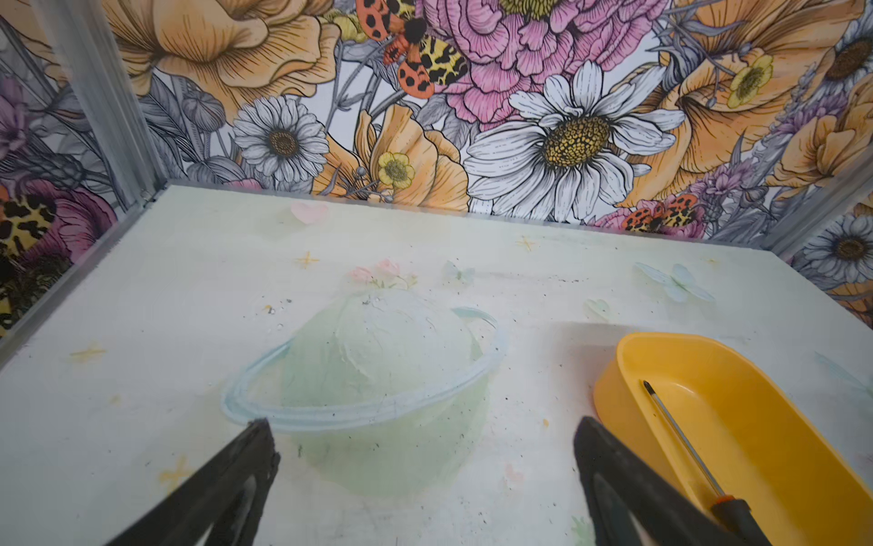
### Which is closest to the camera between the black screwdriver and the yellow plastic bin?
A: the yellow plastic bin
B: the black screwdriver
B

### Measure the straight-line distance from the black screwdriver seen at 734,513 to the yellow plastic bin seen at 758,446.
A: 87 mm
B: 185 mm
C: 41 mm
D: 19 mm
A

